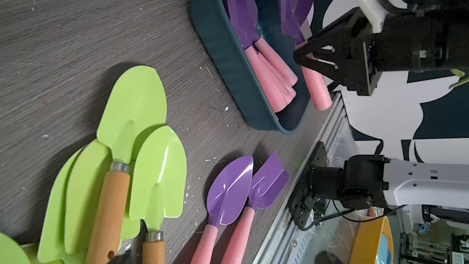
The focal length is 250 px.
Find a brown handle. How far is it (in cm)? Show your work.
Location: (104, 244)
Opposite edges: (94, 222), (121, 229)
Size in the image = sqrt((121 - 94)^2 + (229 - 222)^2) = 28 px
Physical size ≈ 2.2 cm
Depth = focal length * physical size / size in the image = 250 * 2.2 / 28 = 19.6 cm
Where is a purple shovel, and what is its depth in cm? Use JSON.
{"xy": [228, 191], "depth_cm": 34.0}
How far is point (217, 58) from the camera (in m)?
0.33
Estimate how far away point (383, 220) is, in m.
0.71
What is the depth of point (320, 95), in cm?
34.2
